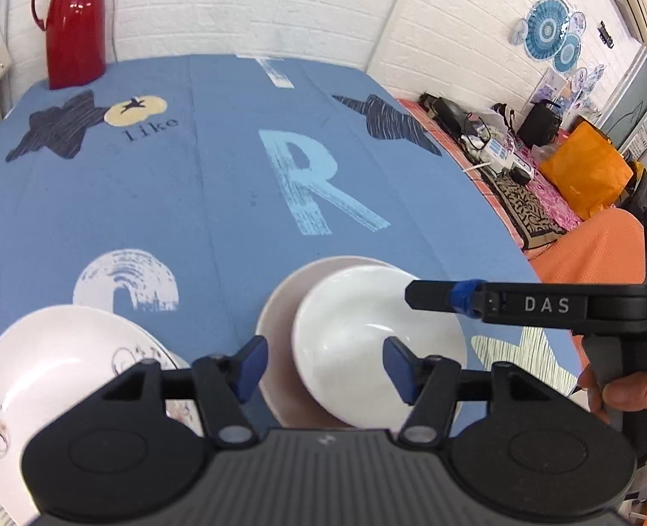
Straight-line distance, the cluttered side table located at (489, 133) to the orange bag located at (586, 171)? Answer in a sentence.

As the crow flies, the cluttered side table located at (489, 133) to the orange bag located at (586, 171) is 43.6 cm.

Straight-line distance, the beige plate located at (277, 315) to the spot at (242, 141)? Answer in a sentence.

As the crow flies, the beige plate located at (277, 315) to the spot at (242, 141) is 28.7 cm.

Straight-line distance, the spot at (309, 240) to the spot at (488, 183)? Answer in a sentence.

As the crow flies, the spot at (309, 240) to the spot at (488, 183) is 62.2 cm.

Straight-line distance, the spot at (508, 304) to the spot at (278, 408)? Answer in a sentence.

As the crow flies, the spot at (508, 304) to the spot at (278, 408) is 13.2 cm.

Straight-line distance, the spot at (333, 92) to the spot at (497, 135)? Answer in a sentence.

As the crow flies, the spot at (333, 92) to the spot at (497, 135) is 62.7 cm.

Need depth of the beige plate located at (277, 315) from the camera. Answer in a sentence.

The camera depth at the beige plate located at (277, 315) is 20.2 cm.

i need the depth for the cluttered side table located at (489, 133)
Answer in a sentence.

From the lens, the cluttered side table located at (489, 133) is about 85.4 cm away.

Work out how far the orange bag located at (586, 171) is from the camera's viewpoint. Answer in a sentence.

The orange bag located at (586, 171) appears at a camera distance of 81.5 cm.

